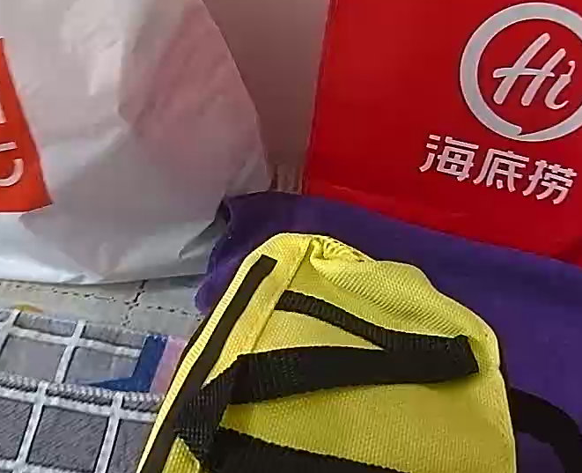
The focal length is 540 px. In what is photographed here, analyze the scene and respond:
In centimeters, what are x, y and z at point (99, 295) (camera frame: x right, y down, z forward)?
(-11.5, 3.2, 30.8)

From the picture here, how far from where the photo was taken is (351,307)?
0.127 meters

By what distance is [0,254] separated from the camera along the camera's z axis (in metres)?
0.289

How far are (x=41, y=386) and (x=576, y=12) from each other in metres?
0.342

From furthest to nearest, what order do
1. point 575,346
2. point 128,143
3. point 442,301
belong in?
point 575,346
point 128,143
point 442,301

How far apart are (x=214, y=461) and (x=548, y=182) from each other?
0.290 meters

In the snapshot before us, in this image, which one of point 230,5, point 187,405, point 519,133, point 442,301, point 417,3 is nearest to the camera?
point 187,405

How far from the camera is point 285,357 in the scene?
0.350 ft

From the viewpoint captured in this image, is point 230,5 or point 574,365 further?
point 230,5

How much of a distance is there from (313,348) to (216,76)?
199mm

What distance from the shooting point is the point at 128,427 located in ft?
0.818

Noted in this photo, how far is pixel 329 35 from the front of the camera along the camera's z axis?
10.92 inches

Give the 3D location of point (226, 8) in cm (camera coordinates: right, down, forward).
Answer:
(-4.8, -16.6, 36.6)

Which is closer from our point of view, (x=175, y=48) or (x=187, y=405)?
(x=187, y=405)

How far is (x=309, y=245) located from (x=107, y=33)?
4.86 inches

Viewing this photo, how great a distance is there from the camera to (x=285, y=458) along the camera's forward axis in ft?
0.293

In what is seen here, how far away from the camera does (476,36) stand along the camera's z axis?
0.855 ft

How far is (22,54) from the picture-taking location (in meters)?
0.189

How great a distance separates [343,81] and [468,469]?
0.238 meters

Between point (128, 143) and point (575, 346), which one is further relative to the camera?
point (575, 346)

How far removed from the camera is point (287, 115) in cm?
39.6

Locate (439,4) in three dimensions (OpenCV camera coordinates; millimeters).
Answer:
(72, -122, 254)
